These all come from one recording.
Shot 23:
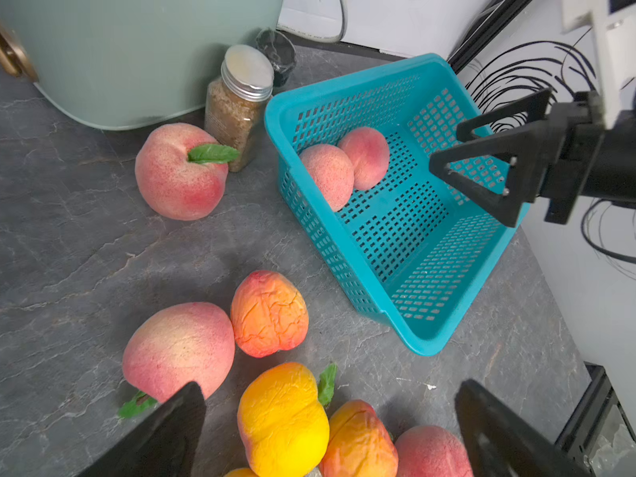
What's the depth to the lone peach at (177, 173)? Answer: 22.1 centimetres.
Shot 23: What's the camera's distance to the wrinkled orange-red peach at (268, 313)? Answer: 22.5 centimetres.
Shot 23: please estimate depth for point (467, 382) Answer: 8.9 centimetres.
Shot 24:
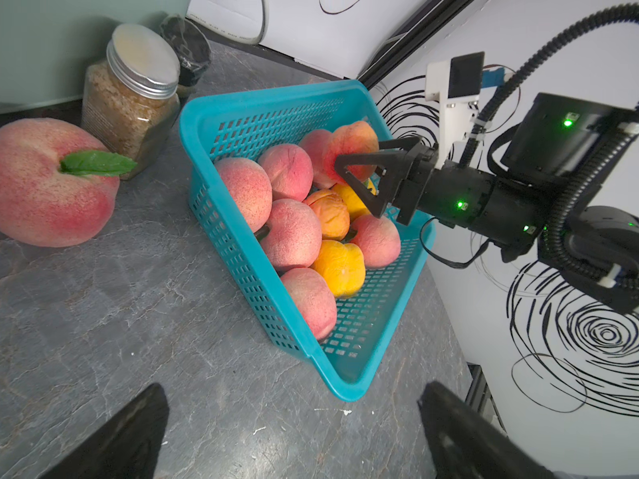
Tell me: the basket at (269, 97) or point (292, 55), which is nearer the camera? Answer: The basket at (269, 97).
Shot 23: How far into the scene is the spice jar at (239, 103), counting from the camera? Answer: 23.8 centimetres.
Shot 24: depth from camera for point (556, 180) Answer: 24.9 centimetres.
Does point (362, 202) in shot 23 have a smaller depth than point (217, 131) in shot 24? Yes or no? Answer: No.
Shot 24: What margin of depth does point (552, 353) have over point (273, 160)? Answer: 29.5 centimetres.
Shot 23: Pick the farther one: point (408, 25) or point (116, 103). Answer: Point (408, 25).
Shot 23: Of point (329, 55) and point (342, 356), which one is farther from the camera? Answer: Point (329, 55).
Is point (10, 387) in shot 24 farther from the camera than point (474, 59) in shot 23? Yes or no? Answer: No.
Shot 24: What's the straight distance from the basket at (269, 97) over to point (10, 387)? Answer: 28.5 centimetres.
